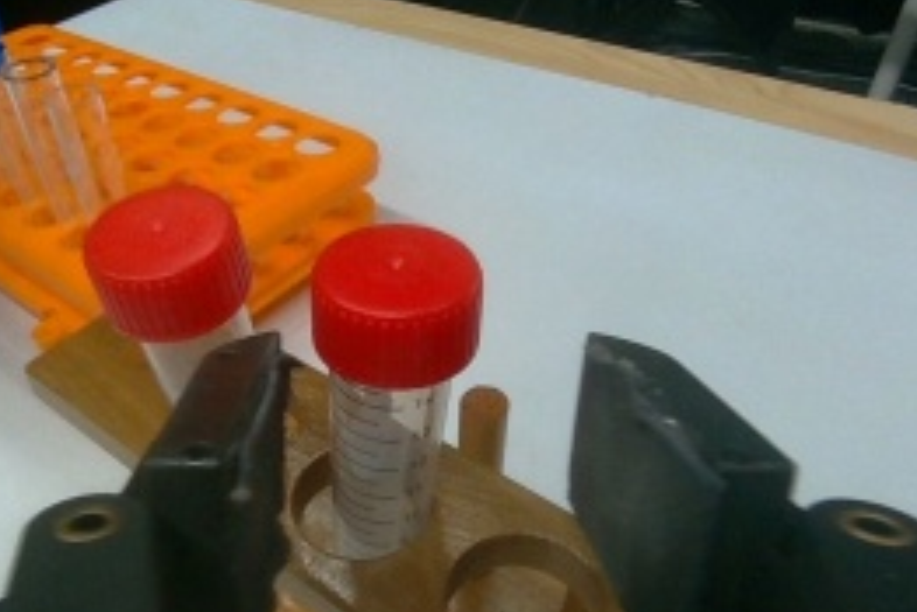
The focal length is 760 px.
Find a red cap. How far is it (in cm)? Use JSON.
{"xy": [397, 278], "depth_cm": 8.9}
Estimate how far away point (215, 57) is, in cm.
47.7
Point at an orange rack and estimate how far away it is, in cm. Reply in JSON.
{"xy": [211, 138], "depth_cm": 30.3}
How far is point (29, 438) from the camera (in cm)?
25.3
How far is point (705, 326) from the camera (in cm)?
26.8
